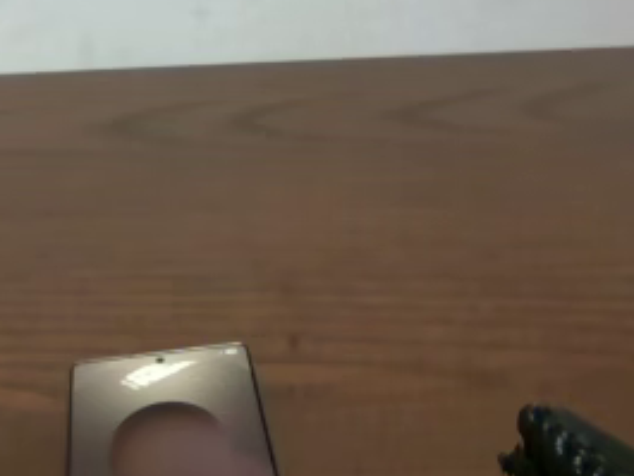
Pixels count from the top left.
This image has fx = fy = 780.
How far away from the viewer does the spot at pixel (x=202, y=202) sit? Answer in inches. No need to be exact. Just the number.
17
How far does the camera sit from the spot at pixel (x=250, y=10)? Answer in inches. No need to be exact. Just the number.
23
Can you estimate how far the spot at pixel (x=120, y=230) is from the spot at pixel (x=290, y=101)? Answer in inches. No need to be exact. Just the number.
8
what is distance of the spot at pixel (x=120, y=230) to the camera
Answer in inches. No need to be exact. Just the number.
16
